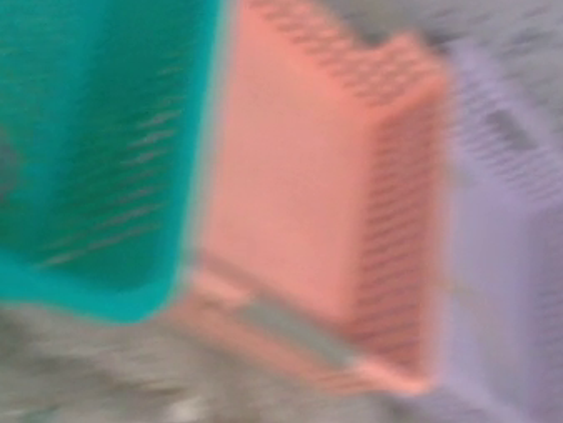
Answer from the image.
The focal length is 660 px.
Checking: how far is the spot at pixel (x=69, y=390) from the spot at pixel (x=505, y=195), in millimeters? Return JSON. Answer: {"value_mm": 537}
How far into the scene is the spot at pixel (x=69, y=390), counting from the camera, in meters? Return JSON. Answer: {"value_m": 0.338}
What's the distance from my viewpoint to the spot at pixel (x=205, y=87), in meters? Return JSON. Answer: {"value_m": 0.331}
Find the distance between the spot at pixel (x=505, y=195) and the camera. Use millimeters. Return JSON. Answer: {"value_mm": 720}
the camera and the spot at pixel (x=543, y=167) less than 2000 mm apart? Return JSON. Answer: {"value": true}
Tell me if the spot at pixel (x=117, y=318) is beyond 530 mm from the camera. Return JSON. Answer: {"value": false}
